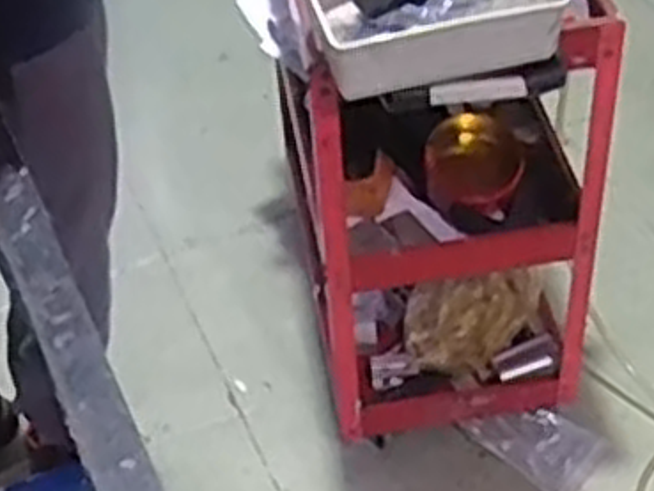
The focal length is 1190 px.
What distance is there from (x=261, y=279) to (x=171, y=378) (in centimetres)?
27.1

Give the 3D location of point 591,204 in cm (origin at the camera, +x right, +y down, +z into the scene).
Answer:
(33.5, -5.2, 150.5)

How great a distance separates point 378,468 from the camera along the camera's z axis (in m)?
1.77

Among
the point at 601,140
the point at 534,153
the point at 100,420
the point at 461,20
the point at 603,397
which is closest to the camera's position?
the point at 100,420

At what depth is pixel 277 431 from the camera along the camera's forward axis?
183.1 cm

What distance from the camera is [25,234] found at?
980 mm

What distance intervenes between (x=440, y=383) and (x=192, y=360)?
41.4 cm

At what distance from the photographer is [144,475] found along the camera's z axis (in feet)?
2.63

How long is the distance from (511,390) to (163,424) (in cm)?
52.5

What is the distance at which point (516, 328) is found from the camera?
184.1 cm

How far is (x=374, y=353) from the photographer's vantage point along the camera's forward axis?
183.9cm

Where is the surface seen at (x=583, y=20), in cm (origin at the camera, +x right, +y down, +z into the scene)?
(29.2, -25.5, 136.2)

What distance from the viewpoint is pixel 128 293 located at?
1.91 metres

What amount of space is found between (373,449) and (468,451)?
0.14m

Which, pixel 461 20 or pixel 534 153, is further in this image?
pixel 534 153

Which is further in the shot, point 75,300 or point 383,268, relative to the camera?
point 383,268

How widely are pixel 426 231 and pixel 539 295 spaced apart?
0.919ft

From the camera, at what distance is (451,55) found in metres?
1.29

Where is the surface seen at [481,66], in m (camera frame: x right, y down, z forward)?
(0.167, -0.193, 1.298)

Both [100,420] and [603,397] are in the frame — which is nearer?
[100,420]

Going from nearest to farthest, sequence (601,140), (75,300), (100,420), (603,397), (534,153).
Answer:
(100,420), (75,300), (601,140), (534,153), (603,397)

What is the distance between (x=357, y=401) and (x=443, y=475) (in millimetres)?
172

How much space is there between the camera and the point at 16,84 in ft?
3.91
